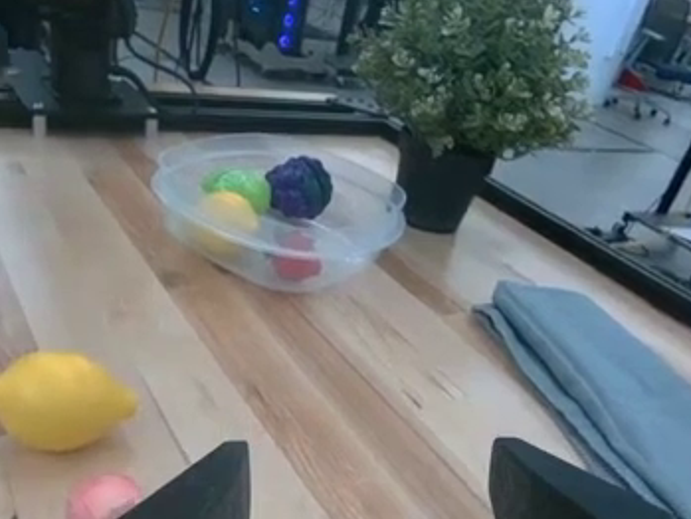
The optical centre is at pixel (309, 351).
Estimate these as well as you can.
Input: What is the position of the lemon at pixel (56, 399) relative to the gripper's fingertip point, as x, y, z in millimeters with camera axes x right, y down, z forward?
Output: (-115, 1, 153)
